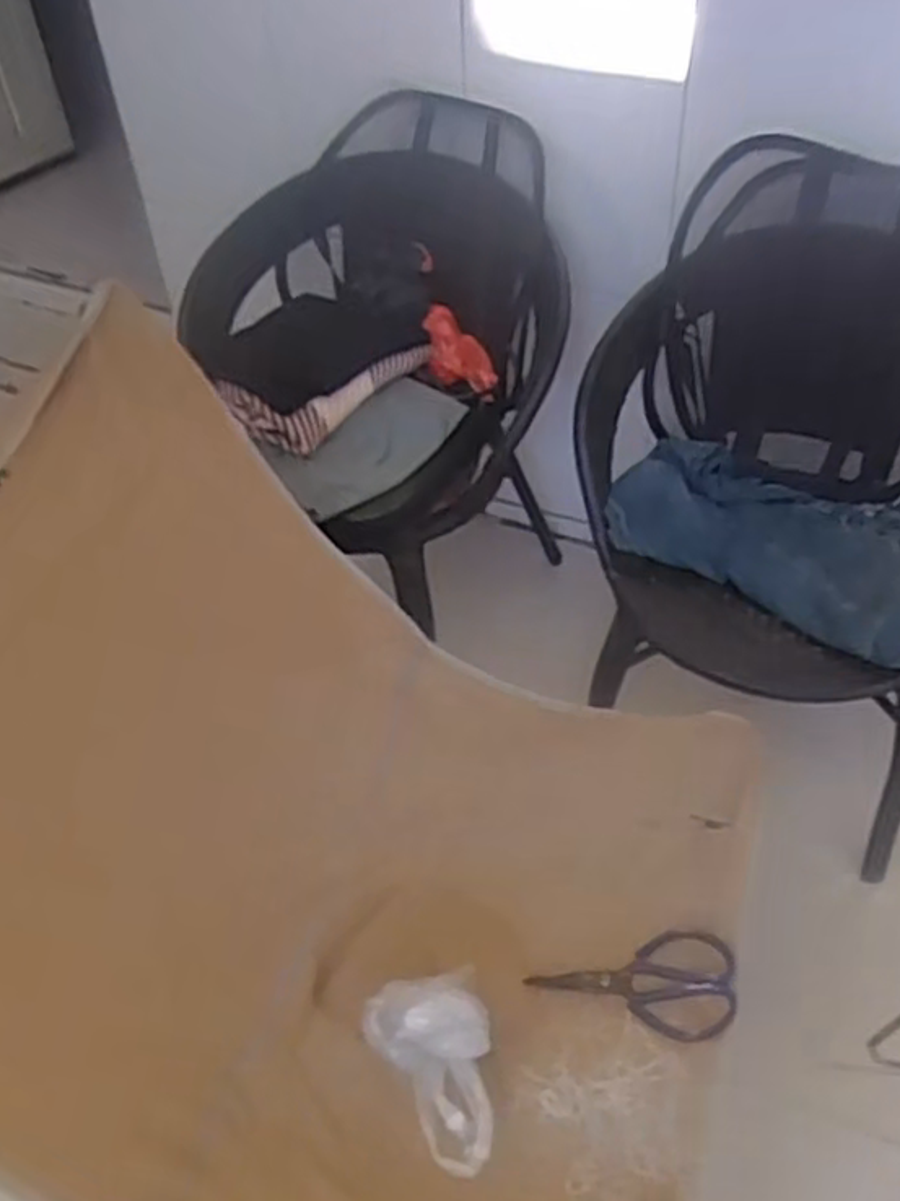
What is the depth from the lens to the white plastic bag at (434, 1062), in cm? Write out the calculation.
Edges: (382, 986), (483, 1168)
Physical size parallel to the image plane ≈ 17.5 cm
Size in the image = √((483 − 382)² + (1168 − 986)²) = 208 px
Focal length ≈ 1040 px
Distance = focal length × physical size ÷ size in the image = 1040 × 17.5 ÷ 208 = 87.5 cm
